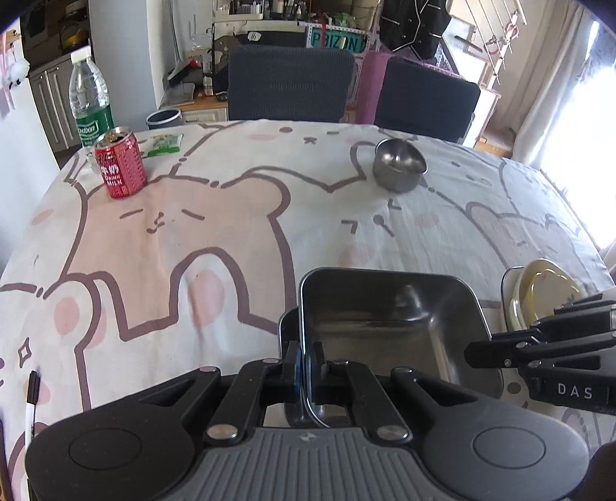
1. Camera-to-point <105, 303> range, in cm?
25.3 cm.
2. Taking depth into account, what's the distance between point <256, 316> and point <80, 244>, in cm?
26.4 cm.
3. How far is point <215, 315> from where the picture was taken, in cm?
26.4 cm.
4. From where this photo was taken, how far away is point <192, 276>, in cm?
28.4 cm.
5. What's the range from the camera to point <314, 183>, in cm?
39.3 cm.
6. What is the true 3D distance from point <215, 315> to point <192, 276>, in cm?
5.3 cm.
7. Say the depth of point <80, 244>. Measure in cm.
29.0 cm.
